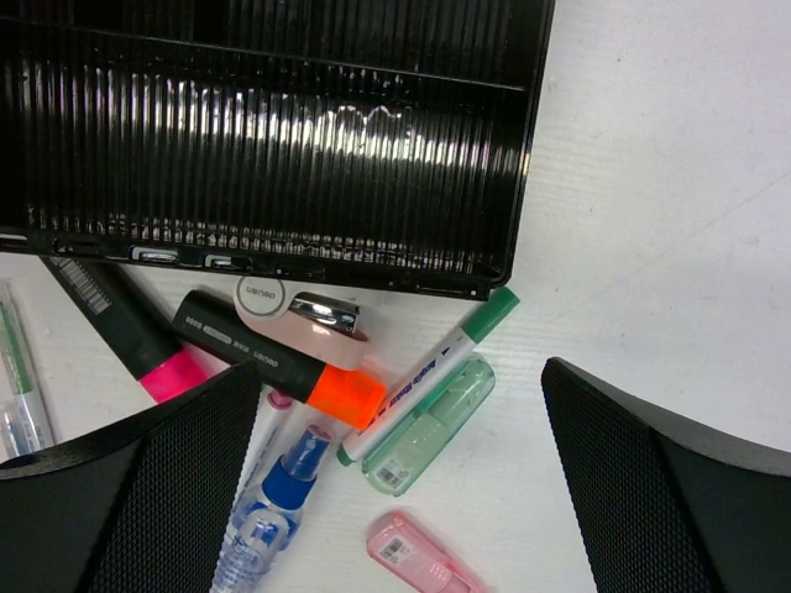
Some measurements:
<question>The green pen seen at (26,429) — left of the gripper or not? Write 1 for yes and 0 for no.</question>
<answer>1</answer>
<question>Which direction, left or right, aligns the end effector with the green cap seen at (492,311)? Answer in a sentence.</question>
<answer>Relative to the end effector, the green cap seen at (492,311) falls on the right.</answer>
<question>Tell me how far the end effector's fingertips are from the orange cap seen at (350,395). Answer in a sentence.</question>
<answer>Measured at the fingertips, my distance to the orange cap seen at (350,395) is 0.092 meters.</answer>
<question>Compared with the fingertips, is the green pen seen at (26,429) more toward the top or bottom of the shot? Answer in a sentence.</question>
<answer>The green pen seen at (26,429) is closer to the bottom edge than the fingertips.</answer>
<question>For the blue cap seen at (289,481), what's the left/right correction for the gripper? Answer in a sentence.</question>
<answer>The horizontal offset in the image from the tool tip to the blue cap seen at (289,481) is 0.054 meters left.</answer>
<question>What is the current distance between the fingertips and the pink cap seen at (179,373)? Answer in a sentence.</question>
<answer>From the end effector fingertips to the pink cap seen at (179,373) it is 0.131 meters.</answer>
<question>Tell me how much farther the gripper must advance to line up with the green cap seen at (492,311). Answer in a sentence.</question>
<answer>Ignoring sideways offset, the green cap seen at (492,311) is ahead of the fingertips along the approach axis by 0.068 meters.</answer>
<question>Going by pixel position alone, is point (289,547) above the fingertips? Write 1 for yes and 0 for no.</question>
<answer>0.</answer>
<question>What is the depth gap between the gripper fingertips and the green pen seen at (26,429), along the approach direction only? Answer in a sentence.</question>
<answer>The forward distance from the fingertips along the gripper's pointing direction to the green pen seen at (26,429) is 0.023 meters.</answer>
